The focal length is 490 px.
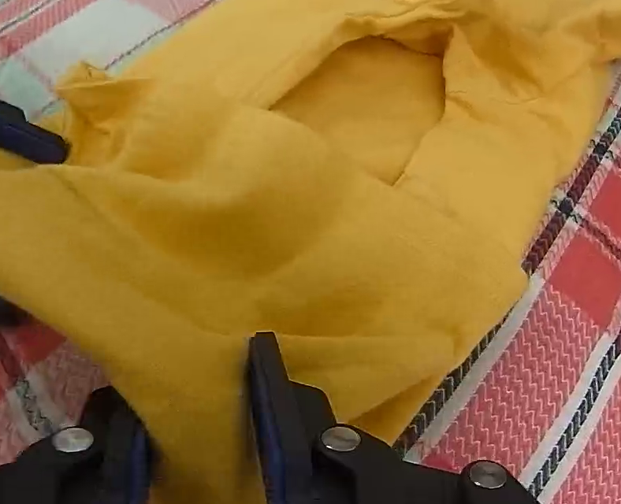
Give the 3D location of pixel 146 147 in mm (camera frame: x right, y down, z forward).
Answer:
(-59, -38, 168)

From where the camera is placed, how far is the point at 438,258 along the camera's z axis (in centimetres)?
16.2

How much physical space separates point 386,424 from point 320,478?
7.4cm

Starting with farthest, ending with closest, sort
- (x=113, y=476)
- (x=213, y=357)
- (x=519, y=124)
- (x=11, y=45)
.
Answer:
(x=11, y=45) → (x=519, y=124) → (x=213, y=357) → (x=113, y=476)

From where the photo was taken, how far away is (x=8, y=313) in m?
0.160

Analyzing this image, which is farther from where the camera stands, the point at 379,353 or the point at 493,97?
the point at 493,97

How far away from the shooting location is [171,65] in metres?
0.207

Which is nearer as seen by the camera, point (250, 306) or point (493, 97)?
point (250, 306)

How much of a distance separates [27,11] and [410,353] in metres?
0.340

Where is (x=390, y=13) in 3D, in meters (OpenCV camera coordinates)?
(0.040, -0.106, 0.201)

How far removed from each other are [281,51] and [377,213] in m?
0.088

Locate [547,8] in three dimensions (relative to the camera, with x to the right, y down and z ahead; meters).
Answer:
(0.134, -0.124, 0.216)

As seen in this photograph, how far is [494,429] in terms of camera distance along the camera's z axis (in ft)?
0.507

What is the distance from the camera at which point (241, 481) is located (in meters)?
0.107

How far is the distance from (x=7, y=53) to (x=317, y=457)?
31.2 centimetres

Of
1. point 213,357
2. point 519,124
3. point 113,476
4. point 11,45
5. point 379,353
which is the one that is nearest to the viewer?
point 113,476

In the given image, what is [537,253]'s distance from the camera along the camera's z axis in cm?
18.8

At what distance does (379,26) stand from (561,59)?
0.094 meters

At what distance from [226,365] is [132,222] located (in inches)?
2.35

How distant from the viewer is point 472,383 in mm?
162

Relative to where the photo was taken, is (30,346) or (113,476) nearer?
(113,476)

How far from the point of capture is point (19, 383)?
0.497 ft

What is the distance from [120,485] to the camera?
0.071 m
